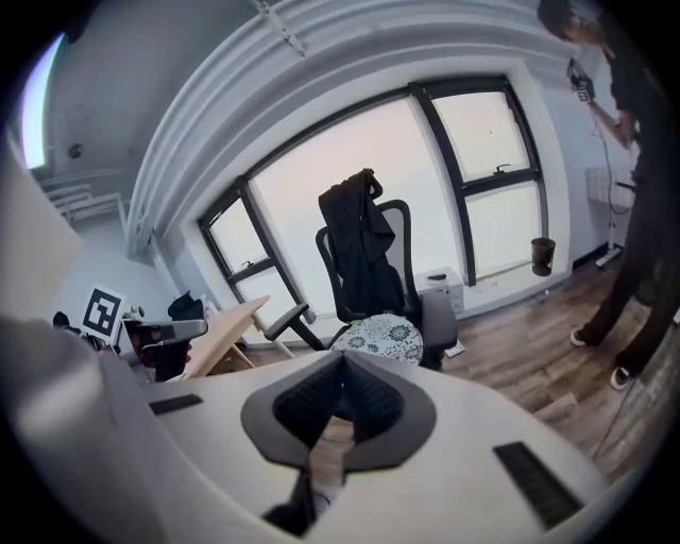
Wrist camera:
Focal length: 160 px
Report the depth value at the cushion at (383, 338).

65 cm.

What is the depth value of point (199, 259)?

154 cm.

Okay, how far behind point (473, 256) does point (216, 200) sit?

37 cm.

What is the depth value of point (266, 209)?

142 cm.

Calculate the distance from point (231, 179) to the cushion at (383, 338).

177 cm.

